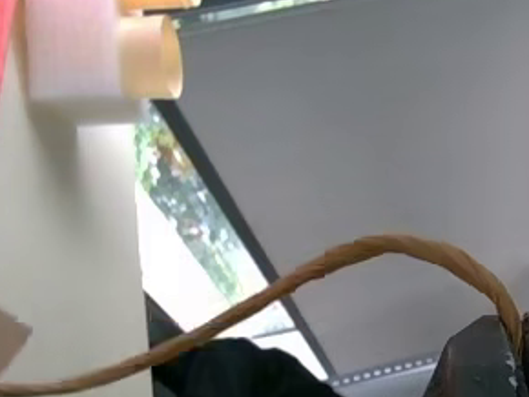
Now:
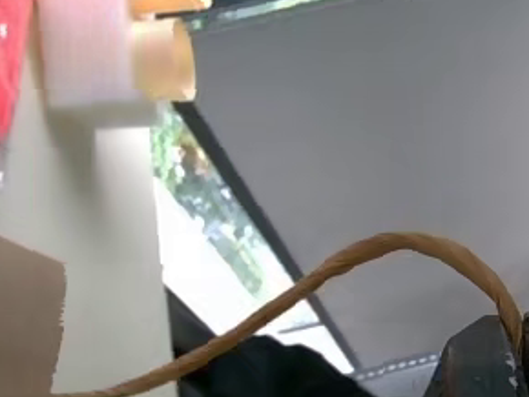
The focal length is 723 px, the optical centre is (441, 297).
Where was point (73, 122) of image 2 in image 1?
[56, 116]
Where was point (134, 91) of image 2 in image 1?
[119, 87]
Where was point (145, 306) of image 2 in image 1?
[125, 303]
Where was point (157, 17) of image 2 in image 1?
[146, 13]
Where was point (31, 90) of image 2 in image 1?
[15, 82]
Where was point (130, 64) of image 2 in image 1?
[116, 60]
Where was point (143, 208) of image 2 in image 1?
[124, 205]
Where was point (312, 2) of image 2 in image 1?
[296, 6]
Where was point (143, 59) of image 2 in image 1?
[129, 55]
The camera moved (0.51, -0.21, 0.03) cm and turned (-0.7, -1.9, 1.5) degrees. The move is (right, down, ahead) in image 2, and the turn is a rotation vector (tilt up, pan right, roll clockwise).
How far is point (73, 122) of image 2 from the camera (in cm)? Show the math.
Same point in image 1: (56, 116)
Lens distortion: small
Corrected for the turn = (56, 116) rotated by (0.7, 1.9, -1.5) degrees = (81, 119)
Disparity in x = 81 - 73 = 8 px, too small to triangulate
Depth by eye ≈ 55.0 cm
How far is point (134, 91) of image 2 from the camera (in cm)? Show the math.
Same point in image 1: (119, 87)
Lens distortion: small
Corrected for the turn = (119, 87) rotated by (0.7, 1.9, -1.5) degrees = (141, 89)
Disparity in x = 141 - 134 = 7 px, too small to triangulate
Depth by eye ≈ 52.6 cm
